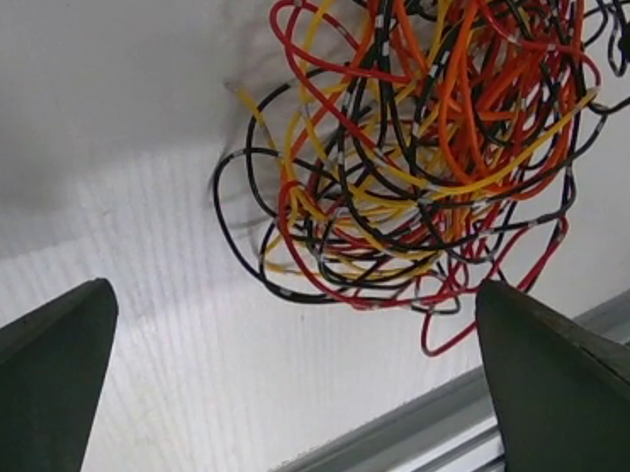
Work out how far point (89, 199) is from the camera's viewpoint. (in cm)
15.6 cm
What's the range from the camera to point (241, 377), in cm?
21.6 cm
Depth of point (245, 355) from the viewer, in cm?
21.1 cm
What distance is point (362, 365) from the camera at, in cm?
24.5 cm
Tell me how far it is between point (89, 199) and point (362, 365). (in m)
0.127 m
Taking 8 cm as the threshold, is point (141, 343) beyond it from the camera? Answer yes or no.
Yes
